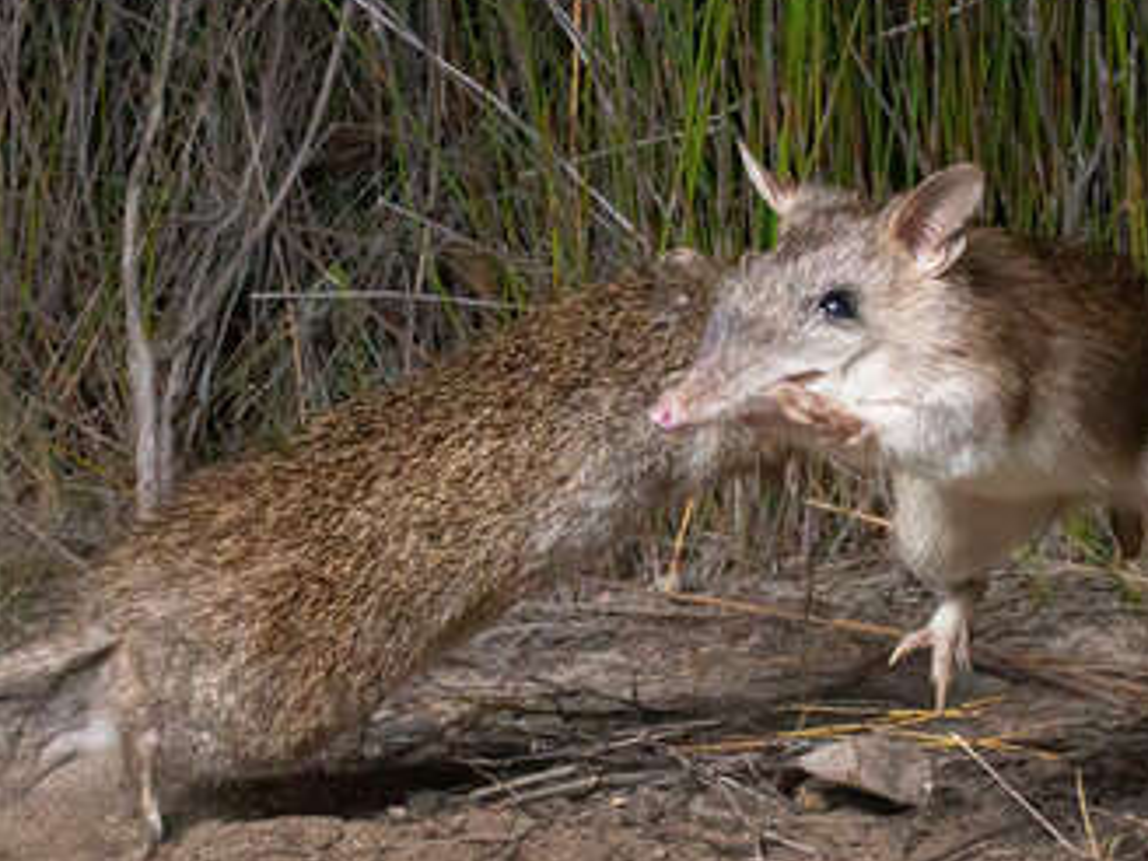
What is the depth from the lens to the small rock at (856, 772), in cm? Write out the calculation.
Edge pixels: (798, 757), (933, 791)
True span across the line of sight ≈ 23.7 cm
Span in the image = √((933 - 798)² + (791 - 757)²) = 139 px
Focal length ≈ 2270 px
Distance = focal length × true span / span in the image = 2270 × 23.7 / 139 = 387.0 cm
